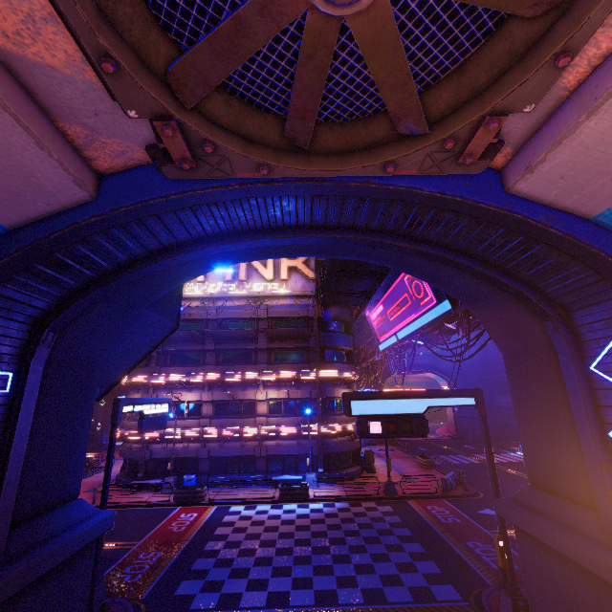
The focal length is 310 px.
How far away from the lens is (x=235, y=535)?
17109 mm

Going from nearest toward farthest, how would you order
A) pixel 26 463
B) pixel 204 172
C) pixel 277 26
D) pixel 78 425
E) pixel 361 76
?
1. pixel 277 26
2. pixel 361 76
3. pixel 204 172
4. pixel 26 463
5. pixel 78 425

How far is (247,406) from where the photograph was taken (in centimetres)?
2848

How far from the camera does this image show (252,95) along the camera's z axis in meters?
4.49

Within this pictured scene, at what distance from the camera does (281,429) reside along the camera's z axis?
26.5 m

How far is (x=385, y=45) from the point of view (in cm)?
347

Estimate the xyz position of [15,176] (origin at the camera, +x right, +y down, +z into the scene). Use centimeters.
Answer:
(-459, -205, 484)

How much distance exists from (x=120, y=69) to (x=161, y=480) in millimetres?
29586

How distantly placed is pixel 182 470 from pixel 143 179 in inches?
1092

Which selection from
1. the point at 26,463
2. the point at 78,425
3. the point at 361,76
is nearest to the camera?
the point at 361,76

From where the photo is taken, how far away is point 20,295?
655 centimetres

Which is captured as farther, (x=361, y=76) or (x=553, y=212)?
(x=553, y=212)

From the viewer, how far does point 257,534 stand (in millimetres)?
17156

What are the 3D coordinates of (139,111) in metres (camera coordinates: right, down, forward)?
(-2.16, -2.52, 3.96)

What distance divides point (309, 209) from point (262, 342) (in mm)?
23152

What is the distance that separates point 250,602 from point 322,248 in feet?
43.7

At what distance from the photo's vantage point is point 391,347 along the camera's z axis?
2473 cm

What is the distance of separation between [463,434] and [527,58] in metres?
56.4

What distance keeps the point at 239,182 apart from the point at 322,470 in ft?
85.8

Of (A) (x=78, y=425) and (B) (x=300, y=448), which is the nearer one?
(A) (x=78, y=425)

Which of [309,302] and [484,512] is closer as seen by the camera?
[484,512]

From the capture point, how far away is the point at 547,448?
27.3 ft

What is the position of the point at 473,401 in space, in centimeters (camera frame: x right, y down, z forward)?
(632, 359, 1153)
